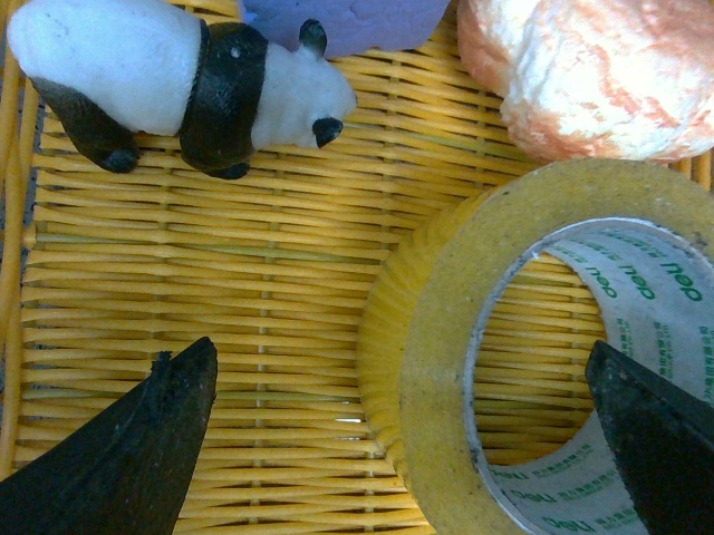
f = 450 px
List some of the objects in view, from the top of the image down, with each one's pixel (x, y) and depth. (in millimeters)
1. panda figurine: [109, 70]; 94 mm
2. pink and white object: [629, 79]; 110 mm
3. clear yellowish tape roll: [640, 235]; 111 mm

